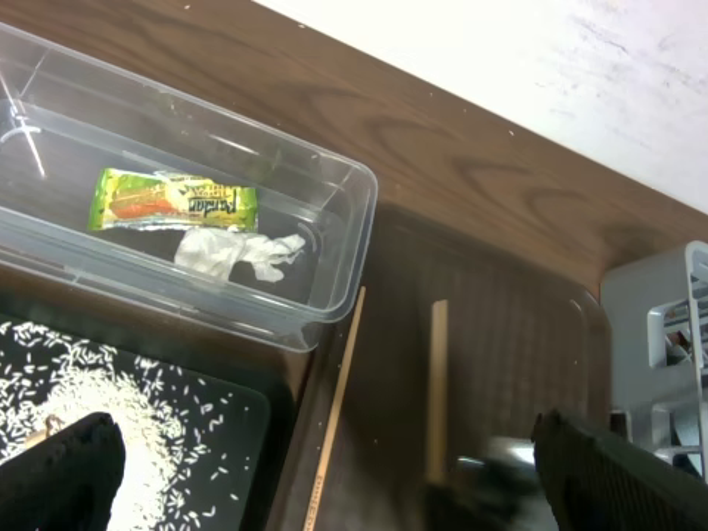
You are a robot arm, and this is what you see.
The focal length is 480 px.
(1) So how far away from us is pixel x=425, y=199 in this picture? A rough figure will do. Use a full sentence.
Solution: Pixel x=425, y=199 is at a depth of 520 mm.
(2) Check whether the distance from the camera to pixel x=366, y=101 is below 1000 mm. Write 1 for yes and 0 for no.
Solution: 1
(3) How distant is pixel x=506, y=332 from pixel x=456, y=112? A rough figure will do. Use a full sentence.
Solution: Taking depth into account, pixel x=456, y=112 and pixel x=506, y=332 are 270 mm apart.
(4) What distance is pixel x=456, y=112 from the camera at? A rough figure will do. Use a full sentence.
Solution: The z-distance from the camera to pixel x=456, y=112 is 585 mm.
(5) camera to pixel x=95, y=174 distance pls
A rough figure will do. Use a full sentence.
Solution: From where the picture was taken, pixel x=95, y=174 is about 399 mm away.
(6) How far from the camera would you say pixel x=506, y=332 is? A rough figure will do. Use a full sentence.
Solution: Relative to the camera, pixel x=506, y=332 sits at a depth of 492 mm.
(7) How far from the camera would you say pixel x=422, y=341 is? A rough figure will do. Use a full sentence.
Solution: The camera is separated from pixel x=422, y=341 by 454 mm.
